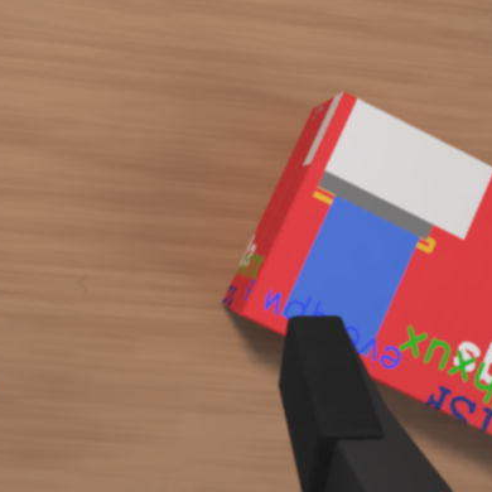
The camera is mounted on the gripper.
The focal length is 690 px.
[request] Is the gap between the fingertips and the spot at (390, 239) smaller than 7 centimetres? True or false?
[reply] false
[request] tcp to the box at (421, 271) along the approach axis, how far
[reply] 10 centimetres
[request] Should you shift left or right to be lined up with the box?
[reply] right
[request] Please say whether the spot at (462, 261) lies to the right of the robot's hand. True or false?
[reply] true
